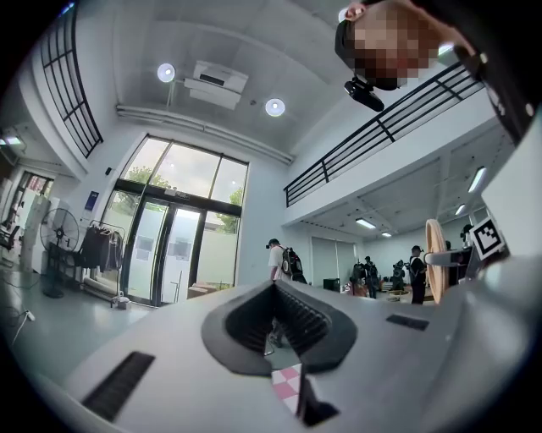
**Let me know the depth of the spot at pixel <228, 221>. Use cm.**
322.3 cm

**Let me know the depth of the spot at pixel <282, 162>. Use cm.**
444.4 cm

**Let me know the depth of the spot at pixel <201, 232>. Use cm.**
281.2 cm

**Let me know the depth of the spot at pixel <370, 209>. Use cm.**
269.2 cm

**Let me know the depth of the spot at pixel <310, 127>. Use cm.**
320.3 cm

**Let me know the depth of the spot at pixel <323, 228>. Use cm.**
459.0 cm

